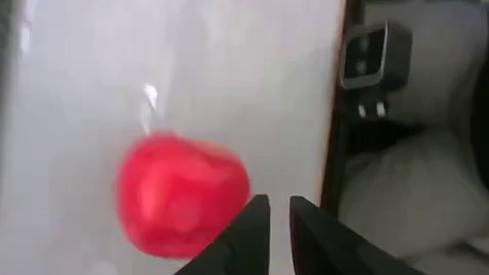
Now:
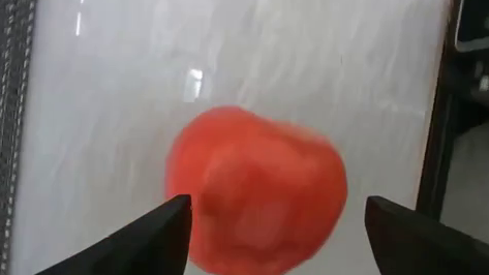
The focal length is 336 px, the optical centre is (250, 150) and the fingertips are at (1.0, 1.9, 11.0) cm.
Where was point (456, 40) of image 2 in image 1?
[341, 76]
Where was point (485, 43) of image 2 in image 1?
[357, 82]
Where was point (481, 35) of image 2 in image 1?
[355, 75]
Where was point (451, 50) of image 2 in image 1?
[339, 83]
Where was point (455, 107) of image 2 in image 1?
[346, 128]
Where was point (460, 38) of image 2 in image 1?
[344, 75]
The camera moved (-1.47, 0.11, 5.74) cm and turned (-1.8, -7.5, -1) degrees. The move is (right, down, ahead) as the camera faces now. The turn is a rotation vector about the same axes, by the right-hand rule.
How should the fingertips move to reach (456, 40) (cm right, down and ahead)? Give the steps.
In image 1: (341, 76)
Lens distortion: small
Corrected for the turn = (341, 76) rotated by (1.8, 7.5, 1) degrees = (393, 63)
Disparity in x = 393 - 456 = -63 px
Pixels from centre = 393 - 250 = 143 px
Depth = (focal length · move right - pixels from centre · move ahead) / disparity = (336 · (-1.47) - 143 · 5.74) / (-63) = (-493.92 - 820.82) / (-63) = -1314.74 / (-63) = 20.9 cm
Right of the camera ≈ 13.0 cm
Down from the camera ≈ -7.0 cm
Offset = (right, down, depth) - fingertips = (13.0, -7.0, 20.9) - (1.0, 1.9, 11.0) = (12.0, -8.9, 9.9) cm
If I closed now, would that point be between the fingertips? no
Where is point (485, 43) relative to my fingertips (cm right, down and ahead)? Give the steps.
In image 1: (357, 82)
Lens distortion: small
Corrected for the turn = (357, 82) rotated by (1.8, 7.5, 1) degrees = (410, 69)
Disparity in x = 410 - 485 = -75 px
Pixels from centre = 410 - 250 = 160 px
Depth = (focal length · move right - pixels from centre · move ahead) / disparity = (336 · (-1.47) - 160 · 5.74) / (-75) = (-493.92 - 918.4) / (-75) = -1412.32 / (-75) = 18.8 cm
Right of the camera ≈ 13.4 cm
Down from the camera ≈ -6.1 cm
Offset = (right, down, depth) - fingertips = (13.4, -6.1, 18.8) - (1.0, 1.9, 11.0) = (12.4, -8.0, 7.8) cm
If I closed now, would that point be between the fingertips? no
